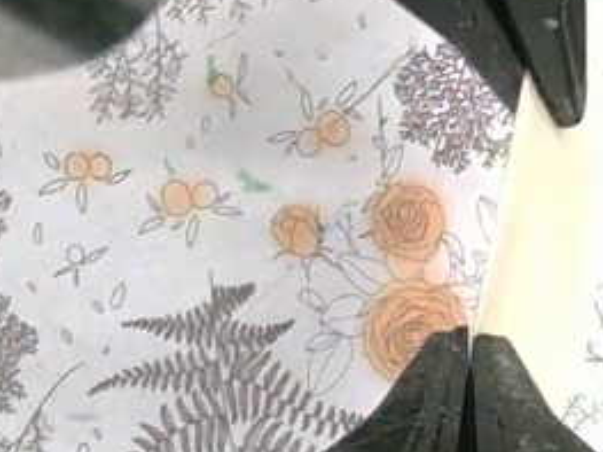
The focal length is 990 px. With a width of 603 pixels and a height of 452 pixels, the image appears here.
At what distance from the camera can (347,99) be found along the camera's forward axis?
1.167 ft

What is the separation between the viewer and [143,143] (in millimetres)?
366

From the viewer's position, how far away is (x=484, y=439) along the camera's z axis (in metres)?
0.10

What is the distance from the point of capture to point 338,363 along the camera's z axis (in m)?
0.36

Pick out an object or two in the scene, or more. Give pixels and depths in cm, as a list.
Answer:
- letter (533,246): 17.6 cm

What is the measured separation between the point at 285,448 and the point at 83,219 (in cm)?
11.0

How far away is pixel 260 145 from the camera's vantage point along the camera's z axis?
361 mm

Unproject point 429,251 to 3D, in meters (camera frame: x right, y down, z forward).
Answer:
(0.047, 0.009, 0.356)

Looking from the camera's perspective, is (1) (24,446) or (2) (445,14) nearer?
(2) (445,14)

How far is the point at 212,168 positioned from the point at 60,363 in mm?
89

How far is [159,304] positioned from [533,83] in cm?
22.7

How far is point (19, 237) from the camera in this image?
37.4 centimetres

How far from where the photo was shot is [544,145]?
0.18 metres

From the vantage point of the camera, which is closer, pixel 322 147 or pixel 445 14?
pixel 445 14

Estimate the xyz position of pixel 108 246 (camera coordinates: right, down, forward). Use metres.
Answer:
(-0.066, 0.008, 0.370)

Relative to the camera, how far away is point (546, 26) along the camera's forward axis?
0.491 ft

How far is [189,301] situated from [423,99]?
11.1 cm
